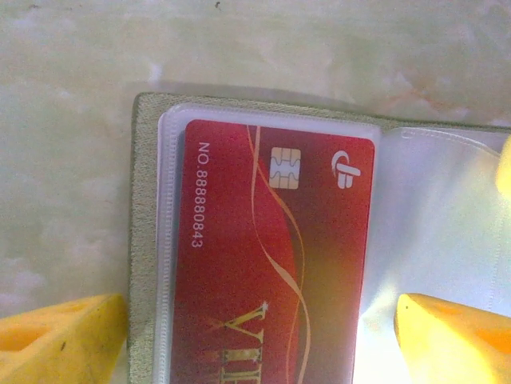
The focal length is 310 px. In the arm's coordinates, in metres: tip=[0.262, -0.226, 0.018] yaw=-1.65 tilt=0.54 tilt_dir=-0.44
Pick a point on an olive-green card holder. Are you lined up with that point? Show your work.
Olive-green card holder: at (145, 240)
Going straight down, the gripper lands at: (259, 290)
Offset right in the image ~ -0.033 m
Offset up in the image ~ 0.015 m
Image right, in the arm's axes = (cos(yaw), sin(yaw)) = (cos(-1.65), sin(-1.65)) = (-0.079, -0.997)
Image up, in the arm's axes = (-sin(yaw), cos(yaw)) = (0.997, -0.079)
Move = offset right * image right + offset up * image up = -0.033 * (-0.079, -0.997) + 0.015 * (0.997, -0.079) = (0.018, 0.032) m
Target = tip + move = (0.262, -0.226) + (0.018, 0.032) = (0.280, -0.194) m
Distance to move = sqrt(0.018**2 + 0.032**2) = 0.037 m
Lined up (within 0.02 m)? 0.037 >= 0.02, so no
